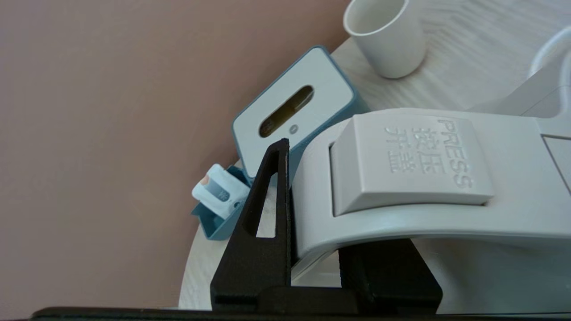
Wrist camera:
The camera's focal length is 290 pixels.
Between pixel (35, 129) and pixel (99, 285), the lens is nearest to pixel (35, 129).
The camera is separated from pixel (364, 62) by 0.45 meters.
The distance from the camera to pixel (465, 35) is 0.37 meters.
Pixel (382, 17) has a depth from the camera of 0.37 meters.
